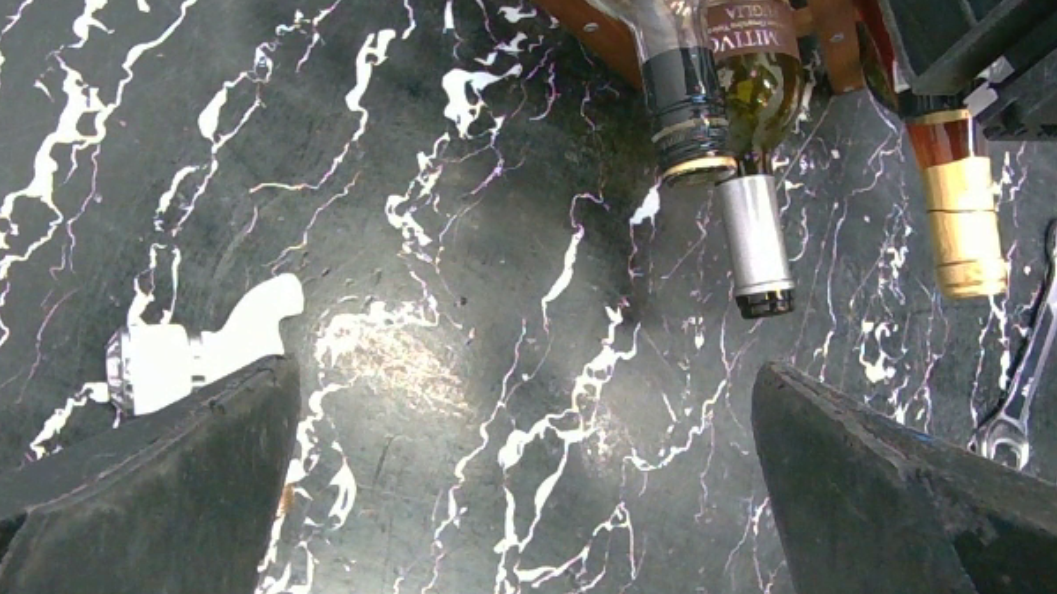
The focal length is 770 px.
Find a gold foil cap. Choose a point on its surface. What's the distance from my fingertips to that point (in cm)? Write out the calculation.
Where the fingertips would meet: pixel (522, 376), depth ≈ 14.9 cm
Gold foil cap: pixel (957, 182), depth ≈ 34.2 cm
Ahead = object depth - fingertip depth = 34.2 - 14.9 = 19.3 cm
Right of the fingertips ≈ 19.3 cm
Down from the fingertips ≈ -6.5 cm
Distance = sqrt(ahead^2 + right^2 + down^2) = sqrt(19.3^2 + 19.3^2 + (-6.5)^2) = 28.1 cm
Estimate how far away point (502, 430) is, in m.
0.401
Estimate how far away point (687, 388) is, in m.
0.445
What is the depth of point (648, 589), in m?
0.416
